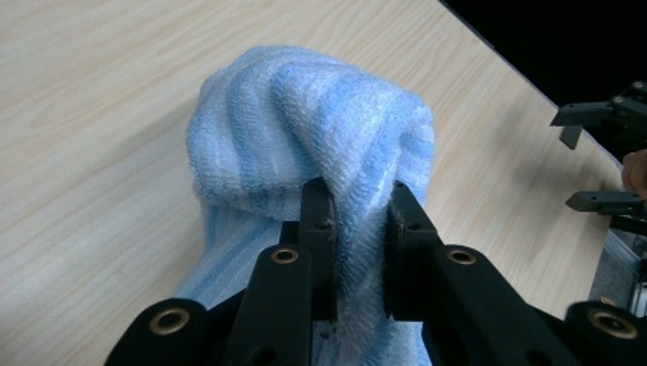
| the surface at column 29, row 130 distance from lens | 8 inches |
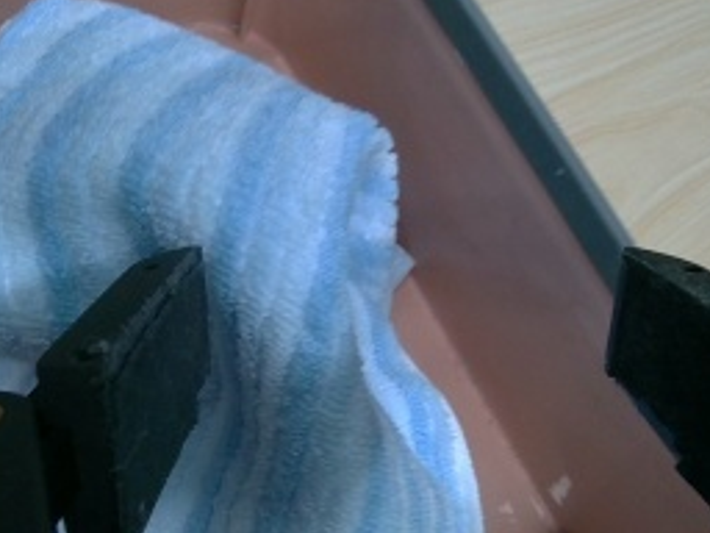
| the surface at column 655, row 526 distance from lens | 7 inches |
